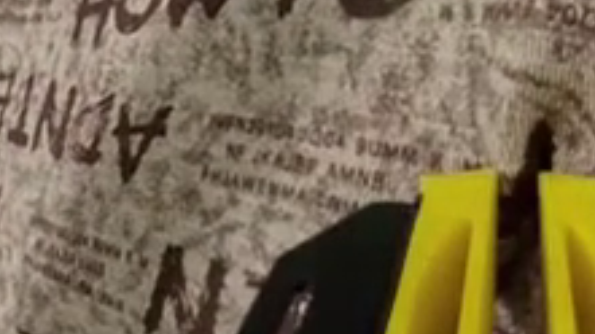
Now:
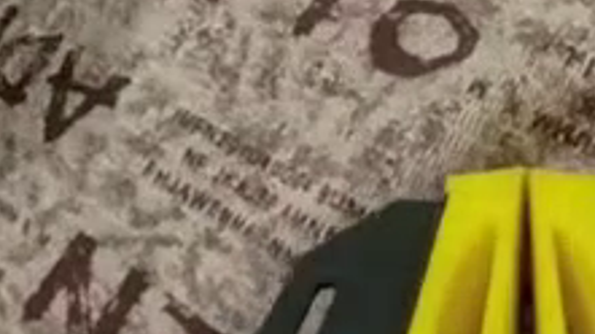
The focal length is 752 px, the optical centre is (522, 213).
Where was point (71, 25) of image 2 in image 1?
[117, 82]
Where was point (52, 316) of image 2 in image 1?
[165, 323]
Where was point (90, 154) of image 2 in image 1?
[159, 179]
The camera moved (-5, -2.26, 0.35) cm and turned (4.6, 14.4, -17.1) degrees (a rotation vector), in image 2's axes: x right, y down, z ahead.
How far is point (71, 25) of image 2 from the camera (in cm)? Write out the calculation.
Same point in image 1: (117, 82)
Lens distortion: too large to triangulate
Depth by eye ~ 23.3 cm
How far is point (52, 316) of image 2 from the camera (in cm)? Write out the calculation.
Same point in image 1: (165, 323)
Lens distortion: too large to triangulate
Depth by eye ~ 20.5 cm
